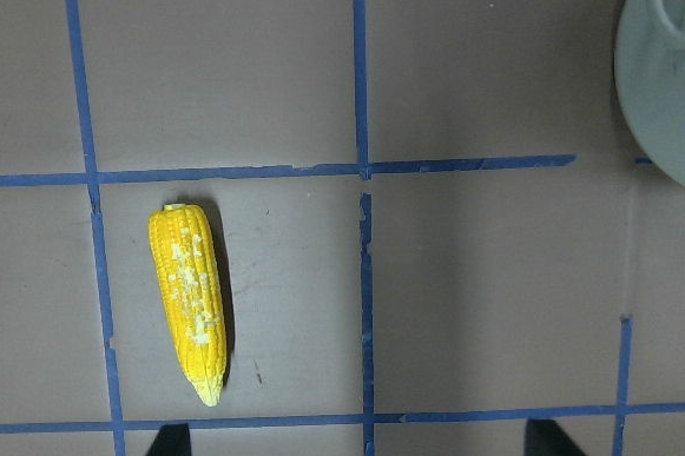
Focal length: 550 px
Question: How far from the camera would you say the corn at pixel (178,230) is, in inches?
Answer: approximately 17.9 in

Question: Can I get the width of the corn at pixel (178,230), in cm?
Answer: approximately 4.8 cm

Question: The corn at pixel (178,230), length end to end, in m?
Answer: approximately 0.186 m

